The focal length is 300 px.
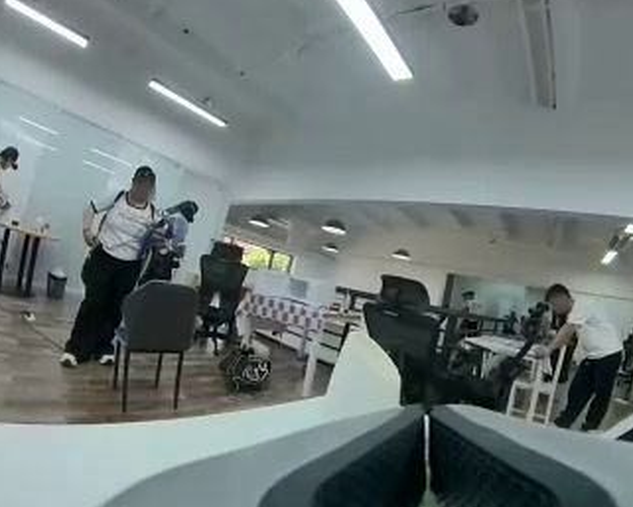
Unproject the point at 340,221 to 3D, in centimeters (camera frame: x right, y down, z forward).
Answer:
(45.2, -63.1, 599.2)

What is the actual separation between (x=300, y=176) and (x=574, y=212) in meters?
3.980

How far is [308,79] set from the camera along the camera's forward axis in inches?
160.68

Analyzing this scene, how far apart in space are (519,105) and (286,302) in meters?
3.355

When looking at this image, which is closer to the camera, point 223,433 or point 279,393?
point 223,433

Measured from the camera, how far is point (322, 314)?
8.256 feet

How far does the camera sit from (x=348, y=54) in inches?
130.18

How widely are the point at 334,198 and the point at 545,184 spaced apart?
2.802m

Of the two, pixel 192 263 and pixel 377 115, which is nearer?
pixel 377 115

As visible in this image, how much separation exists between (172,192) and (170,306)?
4.156 meters

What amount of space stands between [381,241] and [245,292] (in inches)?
119.34

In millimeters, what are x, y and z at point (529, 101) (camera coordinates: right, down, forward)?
(2301, -1848, 2610)

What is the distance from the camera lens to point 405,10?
7.488ft

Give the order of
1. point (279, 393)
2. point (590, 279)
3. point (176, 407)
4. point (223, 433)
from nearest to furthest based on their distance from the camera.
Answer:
point (223, 433) → point (176, 407) → point (279, 393) → point (590, 279)

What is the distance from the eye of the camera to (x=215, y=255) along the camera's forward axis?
359.4cm

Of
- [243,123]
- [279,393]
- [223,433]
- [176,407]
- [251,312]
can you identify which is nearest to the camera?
[223,433]

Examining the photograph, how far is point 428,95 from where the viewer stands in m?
3.447

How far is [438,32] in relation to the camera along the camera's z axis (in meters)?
2.446

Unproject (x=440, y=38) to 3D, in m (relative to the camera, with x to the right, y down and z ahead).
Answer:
(1.101, -2.262, 2.510)

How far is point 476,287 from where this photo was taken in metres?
4.672

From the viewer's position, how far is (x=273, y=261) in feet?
22.141

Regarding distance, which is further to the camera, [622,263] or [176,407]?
[622,263]

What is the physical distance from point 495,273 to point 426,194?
2.300 m
